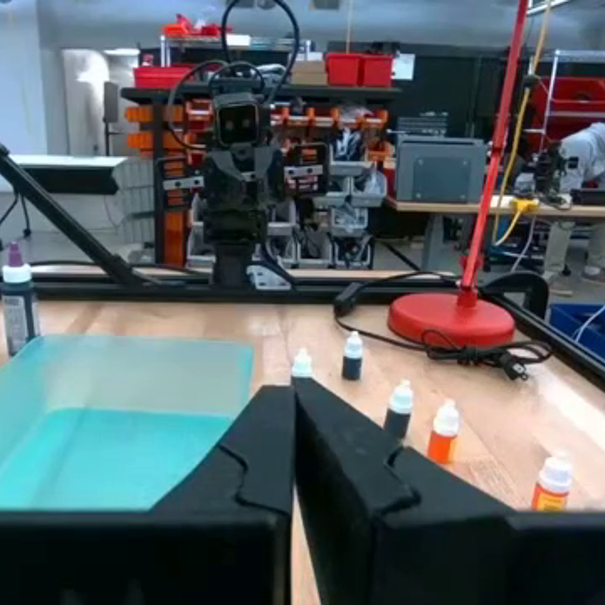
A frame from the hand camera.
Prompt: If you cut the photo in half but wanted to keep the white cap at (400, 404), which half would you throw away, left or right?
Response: left

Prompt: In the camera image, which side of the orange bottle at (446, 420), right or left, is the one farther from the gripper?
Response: right

